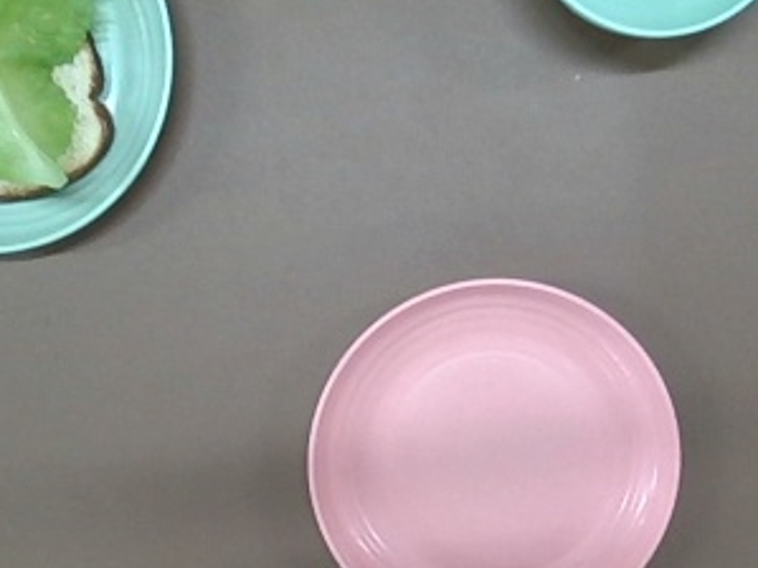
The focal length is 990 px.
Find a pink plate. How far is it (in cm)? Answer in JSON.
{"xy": [498, 434], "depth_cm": 54.2}
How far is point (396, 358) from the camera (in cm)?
52.8
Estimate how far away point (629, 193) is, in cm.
52.4
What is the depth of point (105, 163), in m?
0.51
